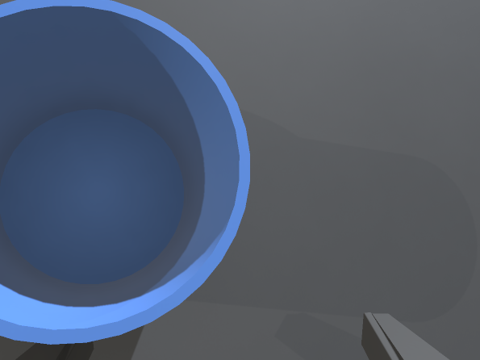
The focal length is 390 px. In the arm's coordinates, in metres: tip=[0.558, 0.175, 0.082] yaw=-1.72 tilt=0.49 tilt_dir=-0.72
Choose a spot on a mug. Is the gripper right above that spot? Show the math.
Mug: pixel (93, 169)
Where the gripper would land: (189, 298)
Offset right in the image ≈ -0.043 m
Offset up in the image ≈ 0.059 m
Image right, in the arm's axes = (cos(yaw), sin(yaw)) = (cos(-1.72), sin(-1.72)) = (-0.149, -0.989)
Image up, in the arm's axes = (-sin(yaw), cos(yaw)) = (0.989, -0.149)
Move = offset right × image right + offset up × image up = -0.043 × (-0.149, -0.989) + 0.059 × (0.989, -0.149) = (0.065, 0.034) m
Target = tip + move = (0.558, 0.175) + (0.065, 0.034) = (0.623, 0.209) m
Length of the move = √(0.065² + 0.034²) = 0.073 m
Lined up (within 0.02 m)? 0.073 ≥ 0.02, so no
